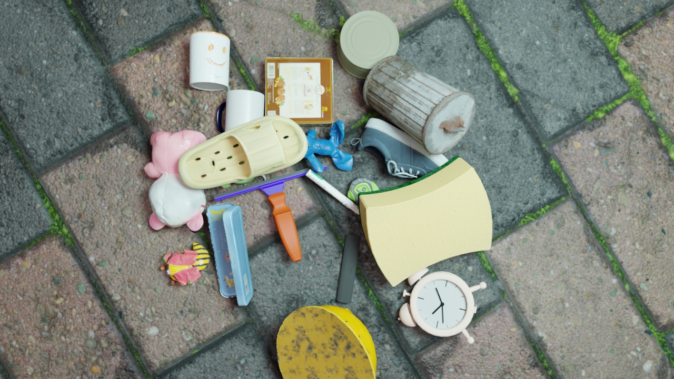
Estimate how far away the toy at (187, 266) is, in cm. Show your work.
Opposite edges: (160, 270), (208, 252)
Actual size across the line of sight ≈ 10.7 cm
Size in pixels = √((208 - 160)² + (270 - 252)²) = 51 px
Focal length ≈ 480 px
Depth = focal length × actual size / size in pixels = 480 × 10.7 / 51 = 100.7 cm
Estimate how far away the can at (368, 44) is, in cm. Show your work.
Opposite edges: (364, 10), (364, 78)
Actual size across the line of sight ≈ 14.6 cm
Size in pixels = 78 - 10 = 68 px
Depth = focal length × actual size / size in pixels = 480 × 14.6 / 68 = 103.1 cm
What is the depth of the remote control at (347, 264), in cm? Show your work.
Opposite edges: (353, 234), (342, 303)
Actual size across the line of sight ≈ 15.1 cm
Size in pixels = √((353 - 342)² + (303 - 234)²) = 70 px
Depth = focal length × actual size / size in pixels = 480 × 15.1 / 70 = 103.5 cm
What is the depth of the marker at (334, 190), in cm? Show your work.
Opposite edges: (307, 171), (359, 212)
Actual size across the line of sight ≈ 14.3 cm
Size in pixels = √((359 - 307)² + (212 - 171)²) = 66 px
Depth = focal length × actual size / size in pixels = 480 × 14.3 / 66 = 104.0 cm
